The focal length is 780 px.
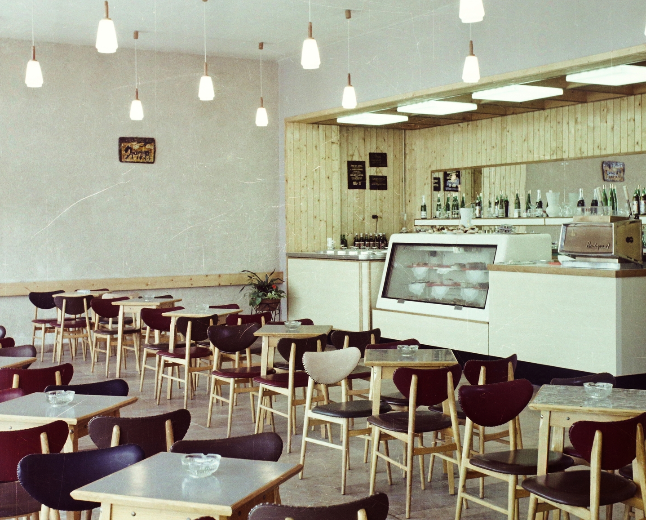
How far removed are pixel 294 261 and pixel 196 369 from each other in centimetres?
445

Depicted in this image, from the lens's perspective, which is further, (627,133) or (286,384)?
(627,133)

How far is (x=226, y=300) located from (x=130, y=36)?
383 centimetres

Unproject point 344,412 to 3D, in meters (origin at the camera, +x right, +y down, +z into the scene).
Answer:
(0.13, 0.91, 4.66)

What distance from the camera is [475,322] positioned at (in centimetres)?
791

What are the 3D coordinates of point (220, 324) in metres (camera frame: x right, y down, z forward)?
(-0.95, 0.60, 7.28)

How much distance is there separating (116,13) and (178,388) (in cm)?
427

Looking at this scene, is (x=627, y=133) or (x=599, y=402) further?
(x=627, y=133)

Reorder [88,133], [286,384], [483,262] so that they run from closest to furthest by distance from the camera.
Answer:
1. [286,384]
2. [483,262]
3. [88,133]

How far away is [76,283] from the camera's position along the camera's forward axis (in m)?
10.1

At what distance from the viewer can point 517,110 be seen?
394 inches

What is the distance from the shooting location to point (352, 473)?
16.1 ft

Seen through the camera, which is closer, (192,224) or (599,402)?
(599,402)

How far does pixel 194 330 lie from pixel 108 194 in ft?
13.3

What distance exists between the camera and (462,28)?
26.2ft

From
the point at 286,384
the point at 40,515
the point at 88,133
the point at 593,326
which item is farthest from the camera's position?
the point at 88,133

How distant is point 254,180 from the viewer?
37.1 feet

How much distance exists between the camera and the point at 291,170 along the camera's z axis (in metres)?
11.3

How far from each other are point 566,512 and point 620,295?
3.19m

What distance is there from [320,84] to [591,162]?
143 inches

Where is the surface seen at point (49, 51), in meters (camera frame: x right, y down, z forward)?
(-3.47, -2.64, 9.90)

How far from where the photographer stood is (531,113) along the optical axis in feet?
32.9

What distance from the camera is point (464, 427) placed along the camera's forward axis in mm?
5149
